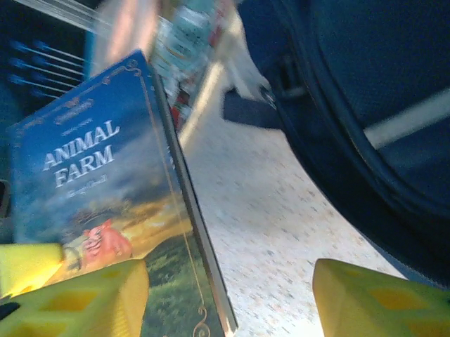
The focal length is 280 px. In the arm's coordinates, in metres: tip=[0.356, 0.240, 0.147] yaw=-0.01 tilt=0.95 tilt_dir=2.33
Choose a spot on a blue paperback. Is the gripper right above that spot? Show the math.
Blue paperback: at (84, 182)
Going straight down, the gripper lands at: (368, 243)
Error right in the picture ≈ -0.144 m
Error up in the picture ≈ 0.046 m
Picture right, in the arm's axes = (cos(yaw), sin(yaw)) = (cos(-0.01), sin(-0.01)) = (1.000, -0.010)
Picture up, in the arm's axes = (-sin(yaw), cos(yaw)) = (0.010, 1.000)
Move = error right * picture right + error up * picture up = -0.144 * (1.000, -0.010) + 0.046 * (0.010, 1.000) = (-0.144, 0.047) m
Goal = tip + move = (0.356, 0.240) + (-0.144, 0.047) = (0.212, 0.287) m
Distance to move = sqrt((-0.144)^2 + 0.047^2) = 0.151 m
Lined up (within 0.02 m)? 0.151 >= 0.02, so no
